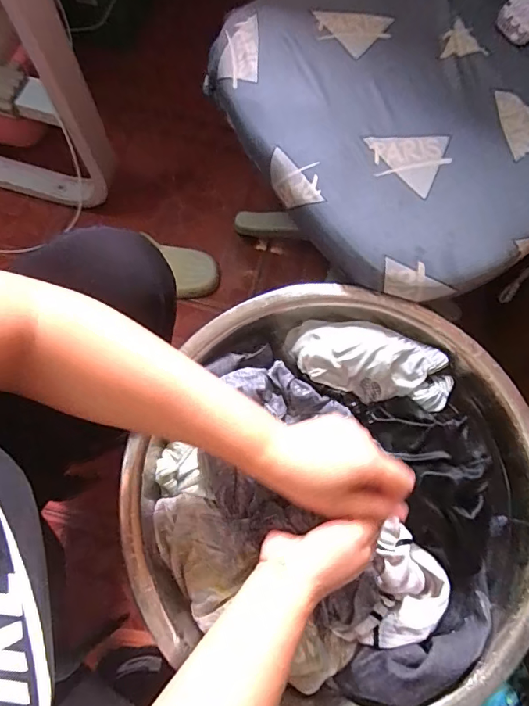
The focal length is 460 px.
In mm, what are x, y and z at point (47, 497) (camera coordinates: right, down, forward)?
(-228, 151, 486)

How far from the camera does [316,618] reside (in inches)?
15.85

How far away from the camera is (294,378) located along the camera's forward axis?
1.504 ft

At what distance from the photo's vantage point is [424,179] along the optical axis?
0.455 meters

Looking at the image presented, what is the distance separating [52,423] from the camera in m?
0.494

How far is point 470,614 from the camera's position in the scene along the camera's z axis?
409 millimetres

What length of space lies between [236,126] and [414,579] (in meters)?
0.486

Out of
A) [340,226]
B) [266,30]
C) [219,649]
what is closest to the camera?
[219,649]

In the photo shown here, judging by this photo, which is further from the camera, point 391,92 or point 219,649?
point 391,92

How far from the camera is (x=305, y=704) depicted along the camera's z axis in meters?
0.379

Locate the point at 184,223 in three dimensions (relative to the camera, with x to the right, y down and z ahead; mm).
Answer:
(-156, -251, 885)

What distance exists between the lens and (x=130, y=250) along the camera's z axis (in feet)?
1.307

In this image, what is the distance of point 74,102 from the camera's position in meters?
0.654

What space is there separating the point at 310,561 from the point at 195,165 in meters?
0.811

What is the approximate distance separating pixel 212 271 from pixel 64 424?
0.424 metres

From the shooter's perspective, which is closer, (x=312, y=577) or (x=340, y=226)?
(x=312, y=577)

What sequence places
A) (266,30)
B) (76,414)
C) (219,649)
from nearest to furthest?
(219,649), (76,414), (266,30)

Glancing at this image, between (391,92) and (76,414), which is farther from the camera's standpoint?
(391,92)

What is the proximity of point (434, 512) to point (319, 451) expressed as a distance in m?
0.147

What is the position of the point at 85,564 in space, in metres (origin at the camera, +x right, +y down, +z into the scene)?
(-0.274, 0.323, 0.711)

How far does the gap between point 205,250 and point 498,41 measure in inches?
21.12

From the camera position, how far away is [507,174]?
0.455m

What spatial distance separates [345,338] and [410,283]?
0.081 m
